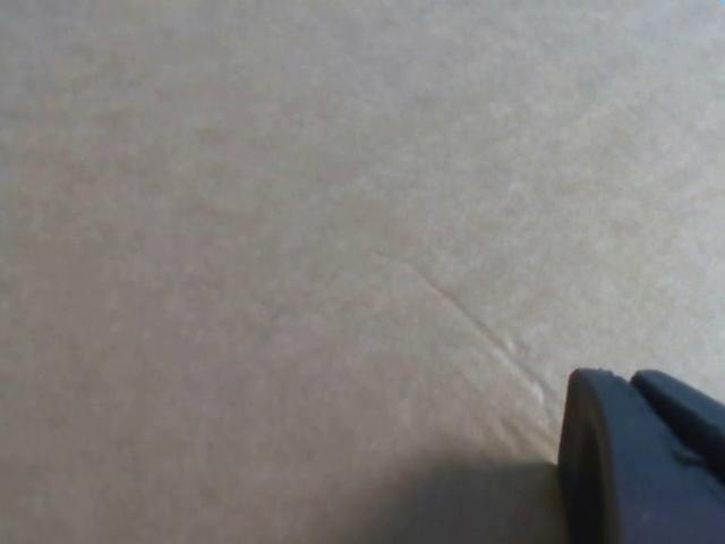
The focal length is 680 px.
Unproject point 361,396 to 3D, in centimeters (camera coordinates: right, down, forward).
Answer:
(0.1, 2.1, 12.7)

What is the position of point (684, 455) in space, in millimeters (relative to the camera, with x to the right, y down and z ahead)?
(43, 23, 91)

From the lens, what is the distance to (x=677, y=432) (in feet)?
0.32

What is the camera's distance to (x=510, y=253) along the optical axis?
0.15 metres

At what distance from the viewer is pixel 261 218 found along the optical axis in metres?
0.15

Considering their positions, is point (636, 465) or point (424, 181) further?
point (424, 181)

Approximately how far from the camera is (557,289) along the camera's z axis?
14.4cm

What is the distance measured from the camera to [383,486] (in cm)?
11.8

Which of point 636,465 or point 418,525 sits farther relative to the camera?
point 418,525

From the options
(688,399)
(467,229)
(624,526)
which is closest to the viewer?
(624,526)

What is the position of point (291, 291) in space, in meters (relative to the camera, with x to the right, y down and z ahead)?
(-0.013, 0.002, 0.137)

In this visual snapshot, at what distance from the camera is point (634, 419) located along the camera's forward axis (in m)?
0.10

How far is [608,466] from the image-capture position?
0.280ft

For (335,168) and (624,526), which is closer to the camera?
(624,526)

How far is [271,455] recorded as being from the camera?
119 mm

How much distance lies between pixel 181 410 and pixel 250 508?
0.070 feet

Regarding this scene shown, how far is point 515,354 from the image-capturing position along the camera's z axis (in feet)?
0.44

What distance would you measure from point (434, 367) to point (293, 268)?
0.114 ft

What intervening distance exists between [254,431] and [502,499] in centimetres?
4.5

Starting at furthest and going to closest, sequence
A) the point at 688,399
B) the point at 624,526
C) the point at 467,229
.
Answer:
the point at 467,229 → the point at 688,399 → the point at 624,526

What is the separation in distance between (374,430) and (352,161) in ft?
0.21

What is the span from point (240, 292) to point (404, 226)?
1.52 inches

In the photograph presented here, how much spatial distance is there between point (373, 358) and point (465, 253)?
33 millimetres
